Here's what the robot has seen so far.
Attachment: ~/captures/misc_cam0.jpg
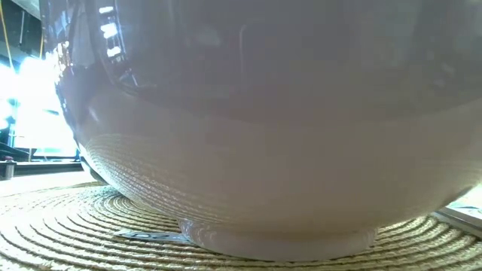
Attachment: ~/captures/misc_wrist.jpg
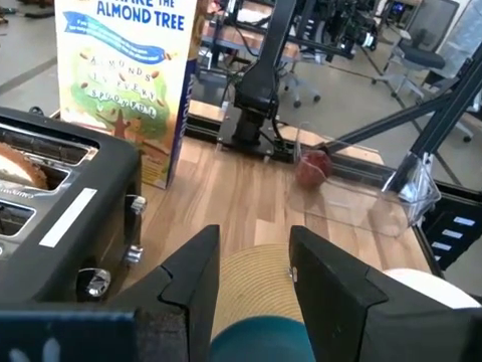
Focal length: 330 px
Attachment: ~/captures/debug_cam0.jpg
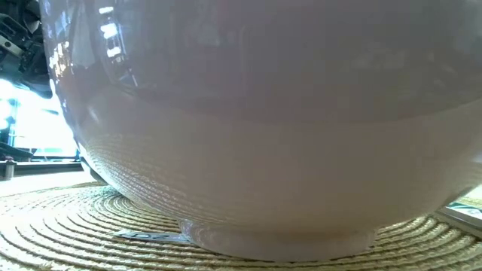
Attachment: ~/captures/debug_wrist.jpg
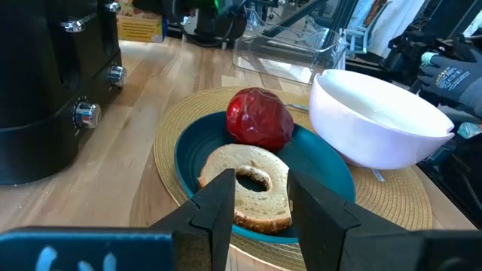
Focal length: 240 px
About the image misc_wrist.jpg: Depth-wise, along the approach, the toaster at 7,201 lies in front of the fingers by 0.16 meters.
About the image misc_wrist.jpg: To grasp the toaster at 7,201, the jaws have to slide left.
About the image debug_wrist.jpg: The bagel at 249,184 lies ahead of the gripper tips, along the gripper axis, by 0.13 meters.
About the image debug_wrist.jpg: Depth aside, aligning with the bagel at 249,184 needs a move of 0.00 meters to the left and 0.08 meters down.
